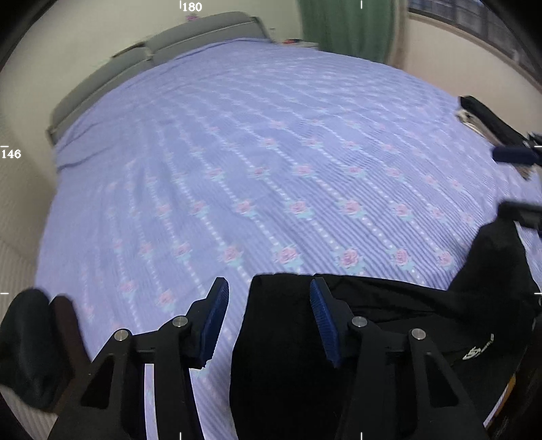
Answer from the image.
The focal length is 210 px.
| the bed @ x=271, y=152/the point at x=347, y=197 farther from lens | the bed @ x=271, y=152 |
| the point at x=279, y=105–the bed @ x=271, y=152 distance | 18.0 cm |
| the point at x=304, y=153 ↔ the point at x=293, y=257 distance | 17.1 cm |
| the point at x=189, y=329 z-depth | 7.2 cm |
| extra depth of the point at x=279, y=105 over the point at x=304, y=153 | 10.2 cm |
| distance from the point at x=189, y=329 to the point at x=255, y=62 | 103.9 cm |
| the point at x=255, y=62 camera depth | 72.4 cm |
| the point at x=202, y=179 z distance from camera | 30.9 cm |
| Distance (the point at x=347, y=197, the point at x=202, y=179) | 21.5 cm |
